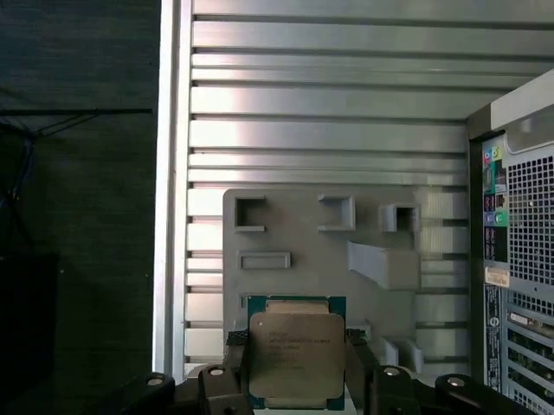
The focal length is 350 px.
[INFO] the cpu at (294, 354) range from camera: 15 centimetres
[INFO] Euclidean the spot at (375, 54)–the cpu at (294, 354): 38 centimetres
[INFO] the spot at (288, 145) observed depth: 40 centimetres
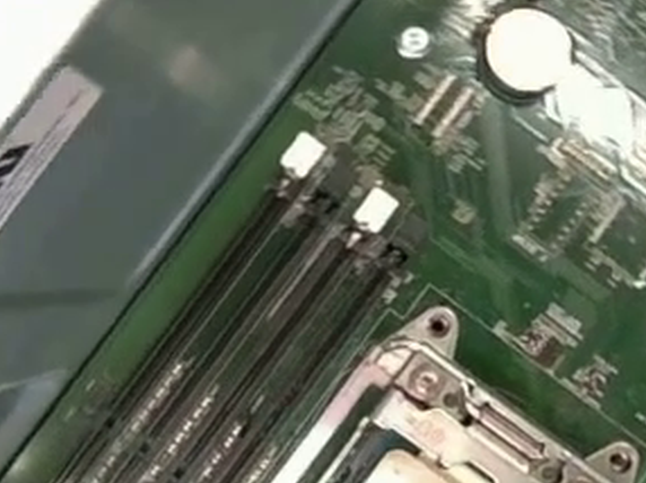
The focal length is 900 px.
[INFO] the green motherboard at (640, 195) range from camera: 22 centimetres
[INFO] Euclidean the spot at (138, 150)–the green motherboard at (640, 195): 13 centimetres
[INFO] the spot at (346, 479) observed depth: 21 centimetres
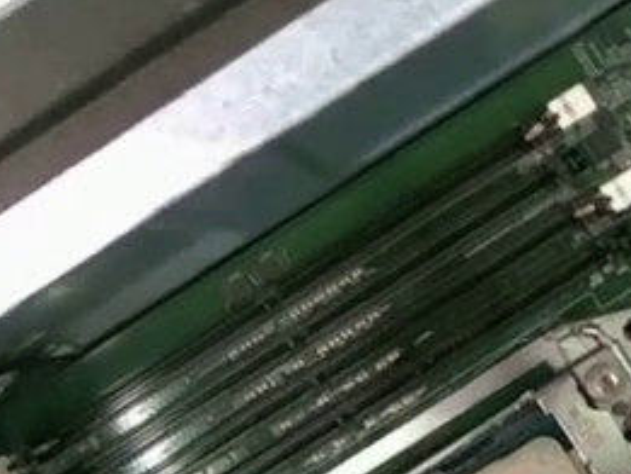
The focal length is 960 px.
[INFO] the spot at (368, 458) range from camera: 22 centimetres
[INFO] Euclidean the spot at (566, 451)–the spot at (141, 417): 10 centimetres
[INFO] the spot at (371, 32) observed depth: 7 centimetres
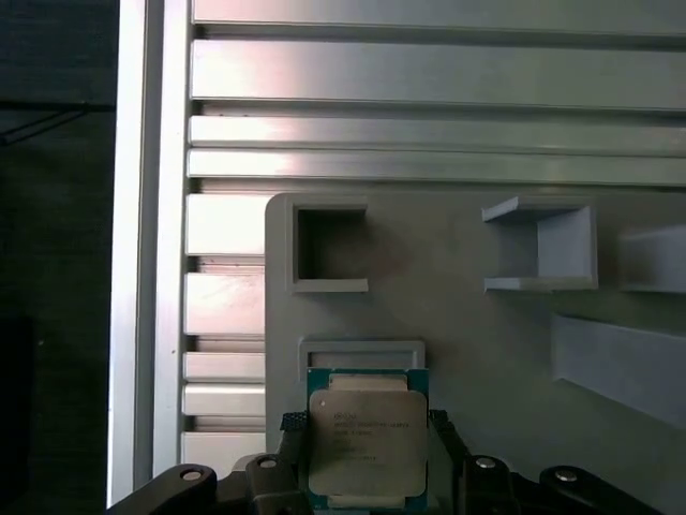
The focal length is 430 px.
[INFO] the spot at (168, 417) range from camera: 21 centimetres
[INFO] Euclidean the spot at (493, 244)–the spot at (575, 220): 4 centimetres
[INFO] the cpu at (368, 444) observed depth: 15 centimetres
